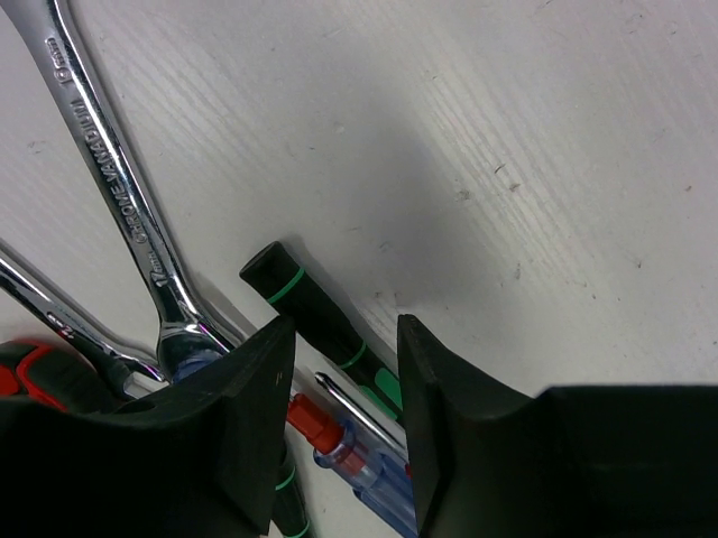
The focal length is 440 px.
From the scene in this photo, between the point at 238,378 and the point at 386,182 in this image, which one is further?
the point at 386,182

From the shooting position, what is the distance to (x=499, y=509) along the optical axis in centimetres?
4.8

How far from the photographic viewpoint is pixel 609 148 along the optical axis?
13.7cm

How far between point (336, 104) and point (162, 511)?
0.382 feet

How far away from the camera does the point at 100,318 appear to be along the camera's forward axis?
168mm

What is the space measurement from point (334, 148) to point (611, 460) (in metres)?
0.125

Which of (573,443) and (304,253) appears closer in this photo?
(573,443)

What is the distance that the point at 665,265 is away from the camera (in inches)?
5.92

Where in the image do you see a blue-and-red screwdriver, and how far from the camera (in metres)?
(336, 444), 0.172 metres

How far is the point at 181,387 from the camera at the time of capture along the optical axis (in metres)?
0.084

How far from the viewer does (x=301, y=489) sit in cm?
19.4

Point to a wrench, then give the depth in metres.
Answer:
(112, 181), 0.145 metres

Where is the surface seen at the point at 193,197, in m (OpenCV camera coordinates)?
(-0.057, -0.026, 0.149)

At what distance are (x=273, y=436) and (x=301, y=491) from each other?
0.329 feet

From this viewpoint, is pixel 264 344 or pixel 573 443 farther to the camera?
pixel 264 344

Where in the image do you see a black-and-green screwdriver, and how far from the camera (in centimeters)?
(309, 308), 15.1 centimeters

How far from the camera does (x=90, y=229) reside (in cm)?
15.4

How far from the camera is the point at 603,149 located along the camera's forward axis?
0.137 meters

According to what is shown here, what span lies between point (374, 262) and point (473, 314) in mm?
42

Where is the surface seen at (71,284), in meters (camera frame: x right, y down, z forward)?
(-0.109, 0.004, 0.163)
